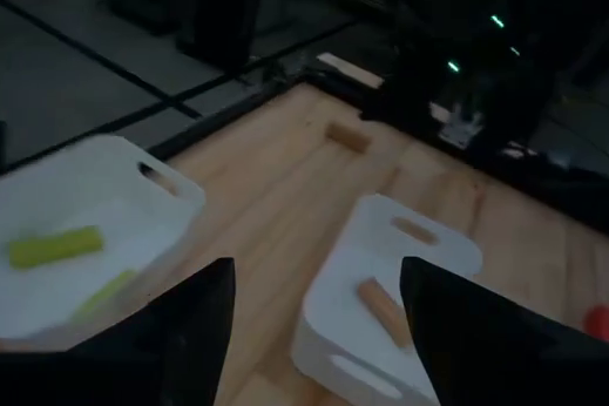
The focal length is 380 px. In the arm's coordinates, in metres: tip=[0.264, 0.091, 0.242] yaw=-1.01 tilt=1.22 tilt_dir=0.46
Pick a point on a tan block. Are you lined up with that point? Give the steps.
Tan block: at (381, 309)
Going straight down, the gripper lands: below the image
Offset right in the image ≈ 0.157 m
Offset up in the image ≈ 0.169 m
Image right, in the arm's axes = (cos(yaw), sin(yaw)) = (cos(-1.01), sin(-1.01)) = (0.532, -0.847)
Image up, in the arm's axes = (-sin(yaw), cos(yaw)) = (0.847, 0.532)
Move = offset right * image right + offset up * image up = 0.157 * (0.532, -0.847) + 0.169 * (0.847, 0.532) = (0.227, -0.043) m
New position = tip + move = (0.264, 0.091) + (0.227, -0.043) = (0.491, 0.048) m
Length of the move = sqrt(0.227^2 + (-0.043)^2) = 0.231 m
Lined up (within 0.02 m)? 0.231 >= 0.02, so no
